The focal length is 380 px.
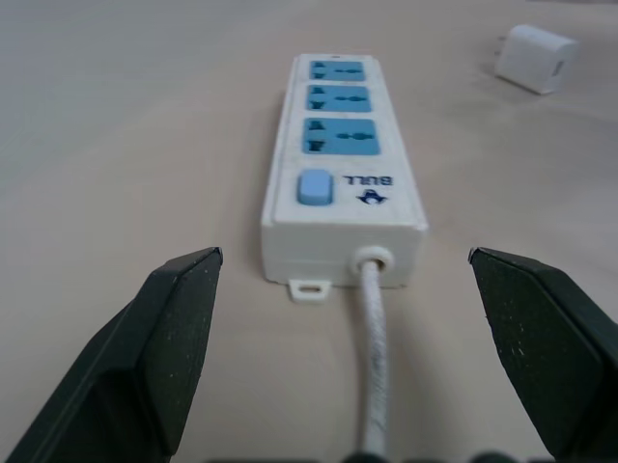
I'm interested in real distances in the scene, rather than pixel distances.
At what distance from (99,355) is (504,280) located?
0.270 ft

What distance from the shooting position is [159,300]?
6.9 cm

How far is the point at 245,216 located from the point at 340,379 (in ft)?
0.263

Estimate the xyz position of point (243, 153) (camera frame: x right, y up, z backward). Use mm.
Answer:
(-34, 42, -199)

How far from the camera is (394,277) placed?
0.136 m

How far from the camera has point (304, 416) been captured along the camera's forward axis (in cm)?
10.6

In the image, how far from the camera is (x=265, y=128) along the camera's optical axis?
0.219 m

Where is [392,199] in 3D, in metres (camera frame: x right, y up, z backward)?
(0.029, 0.012, -0.130)

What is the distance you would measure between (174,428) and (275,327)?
0.058 m

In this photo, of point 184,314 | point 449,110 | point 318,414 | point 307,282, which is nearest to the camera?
point 184,314

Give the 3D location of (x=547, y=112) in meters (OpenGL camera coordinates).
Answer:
(0.155, 0.079, -0.245)

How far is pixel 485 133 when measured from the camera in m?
0.223

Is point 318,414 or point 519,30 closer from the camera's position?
point 318,414

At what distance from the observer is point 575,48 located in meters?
0.255

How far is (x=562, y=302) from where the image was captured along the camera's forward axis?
0.068 m

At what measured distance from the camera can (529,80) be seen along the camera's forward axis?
0.269m

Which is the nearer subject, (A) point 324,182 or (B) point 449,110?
(A) point 324,182

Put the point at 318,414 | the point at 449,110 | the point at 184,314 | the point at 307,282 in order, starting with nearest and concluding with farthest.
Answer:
the point at 184,314, the point at 318,414, the point at 307,282, the point at 449,110

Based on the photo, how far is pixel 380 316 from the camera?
0.124 metres

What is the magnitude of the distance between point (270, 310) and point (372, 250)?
4.0 cm

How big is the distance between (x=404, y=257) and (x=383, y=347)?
31 millimetres

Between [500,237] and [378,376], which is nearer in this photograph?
[378,376]

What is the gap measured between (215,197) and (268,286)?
5.7 cm
